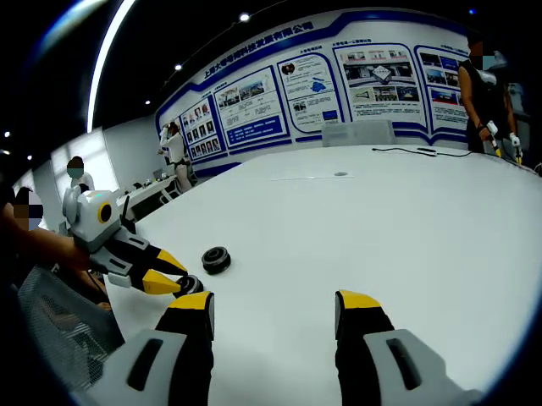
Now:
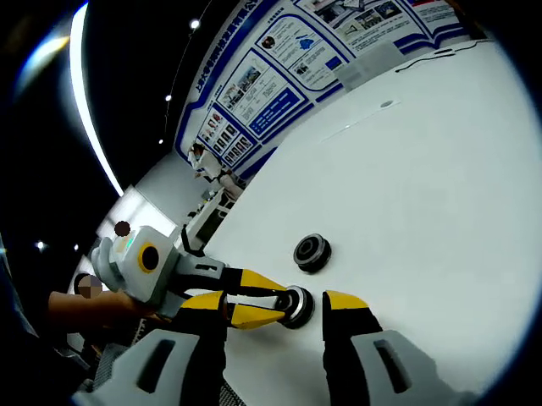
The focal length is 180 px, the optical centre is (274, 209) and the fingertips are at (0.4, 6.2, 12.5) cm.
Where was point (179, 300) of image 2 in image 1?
[110, 255]
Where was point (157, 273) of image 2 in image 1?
[105, 226]
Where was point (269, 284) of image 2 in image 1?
[177, 266]
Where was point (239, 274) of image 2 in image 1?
[158, 251]
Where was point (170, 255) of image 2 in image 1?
[117, 220]
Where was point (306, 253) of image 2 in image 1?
[211, 257]
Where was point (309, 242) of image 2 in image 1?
[216, 251]
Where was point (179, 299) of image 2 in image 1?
[110, 254]
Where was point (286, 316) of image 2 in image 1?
[180, 292]
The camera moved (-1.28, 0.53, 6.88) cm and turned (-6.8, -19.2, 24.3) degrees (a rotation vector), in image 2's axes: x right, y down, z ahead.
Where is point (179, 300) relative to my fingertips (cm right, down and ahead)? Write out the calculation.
Same point in image 1: (110, 255)
Lens distortion: too large to triangulate
Depth by eye ≈ 14.7 cm
Right of the camera ≈ -9.7 cm
Down from the camera ≈ 9.3 cm
From the fingertips = (right, down, depth) − fingertips = (-9.7, 9.3, 14.7) − (0.4, 6.2, 12.5) = (-10.1, 3.1, 2.2) cm
Between the fingers? no
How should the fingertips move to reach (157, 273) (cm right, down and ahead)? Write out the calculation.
Same point in image 1: (105, 226)
Lens distortion: too large to triangulate
Depth by eye ≈ 13.6 cm
Right of the camera ≈ -11.2 cm
Down from the camera ≈ 6.1 cm
From the fingertips = (right, down, depth) − fingertips = (-11.2, 6.1, 13.6) − (0.4, 6.2, 12.5) = (-11.6, -0.1, 1.1) cm
Between the fingers? no
